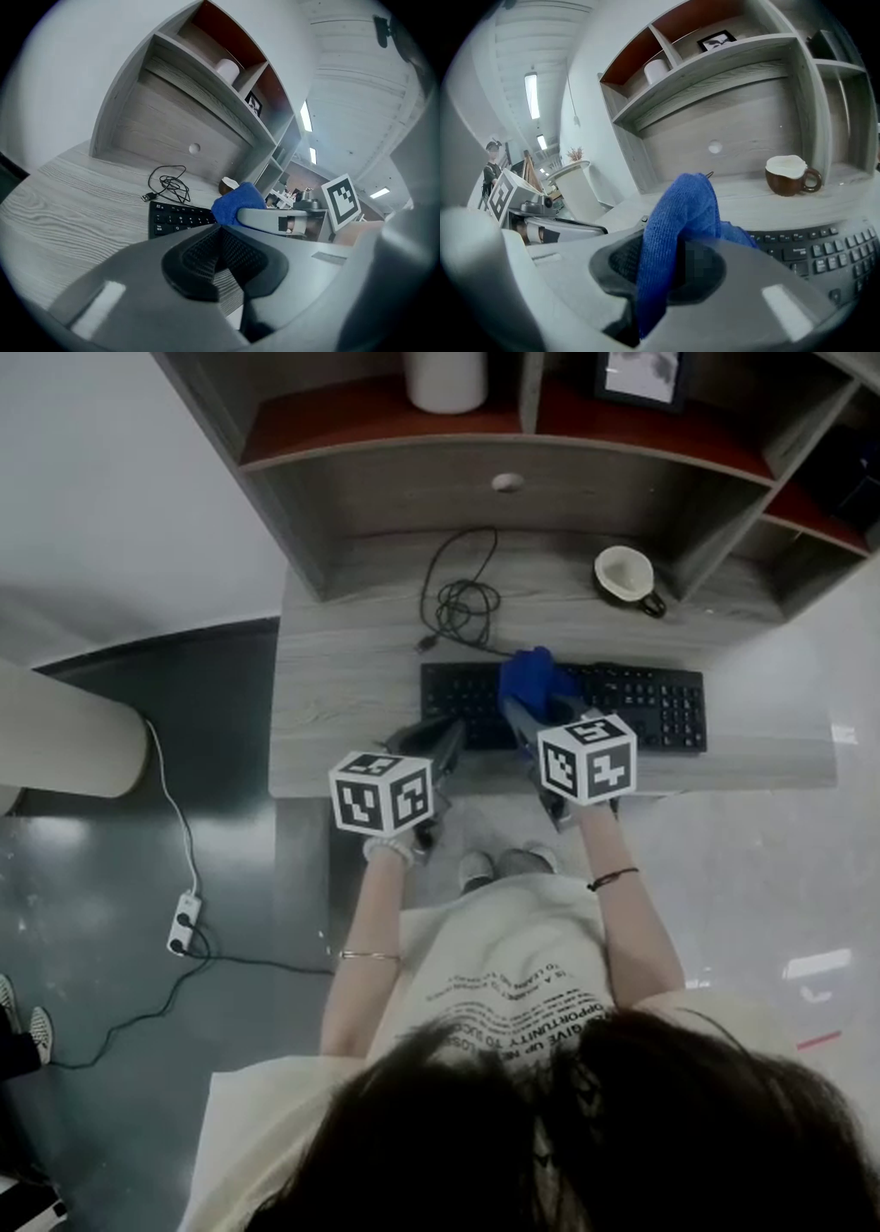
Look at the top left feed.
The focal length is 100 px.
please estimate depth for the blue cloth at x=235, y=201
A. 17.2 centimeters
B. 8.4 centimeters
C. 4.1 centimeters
A
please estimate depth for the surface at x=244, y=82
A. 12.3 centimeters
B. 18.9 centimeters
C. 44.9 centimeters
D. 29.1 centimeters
D
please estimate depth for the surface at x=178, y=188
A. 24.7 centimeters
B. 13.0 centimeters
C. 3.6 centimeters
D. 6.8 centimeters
A
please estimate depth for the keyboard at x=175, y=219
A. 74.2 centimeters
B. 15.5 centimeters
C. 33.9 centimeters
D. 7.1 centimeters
B
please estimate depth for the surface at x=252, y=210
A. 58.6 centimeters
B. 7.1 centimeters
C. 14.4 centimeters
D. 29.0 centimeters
C
